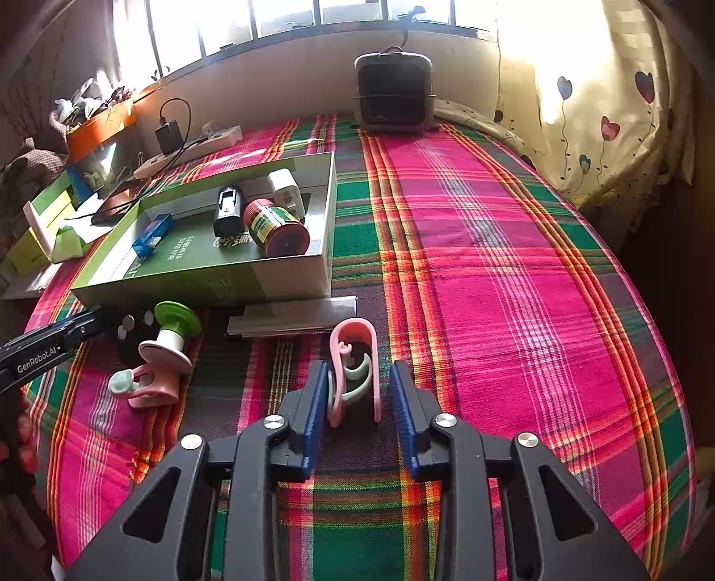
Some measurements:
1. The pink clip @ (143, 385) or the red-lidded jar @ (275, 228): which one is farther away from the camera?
red-lidded jar
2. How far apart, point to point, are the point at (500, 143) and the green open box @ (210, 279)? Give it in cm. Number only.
44.5
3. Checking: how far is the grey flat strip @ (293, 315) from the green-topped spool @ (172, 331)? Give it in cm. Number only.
7.1
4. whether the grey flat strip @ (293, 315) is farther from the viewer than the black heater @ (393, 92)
nope
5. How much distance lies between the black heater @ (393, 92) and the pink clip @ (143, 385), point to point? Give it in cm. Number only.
42.5
